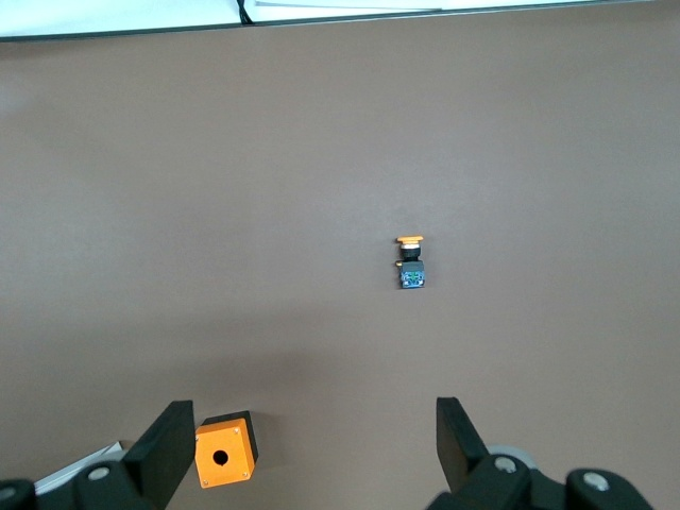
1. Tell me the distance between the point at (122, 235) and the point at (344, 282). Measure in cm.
about 35.3 cm
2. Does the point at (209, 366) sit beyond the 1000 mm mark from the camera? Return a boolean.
false
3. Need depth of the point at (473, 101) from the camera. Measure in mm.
about 632 mm
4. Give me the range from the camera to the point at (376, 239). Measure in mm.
about 635 mm
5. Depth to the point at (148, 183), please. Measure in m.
about 0.636 m
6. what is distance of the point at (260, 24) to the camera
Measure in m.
about 0.633 m
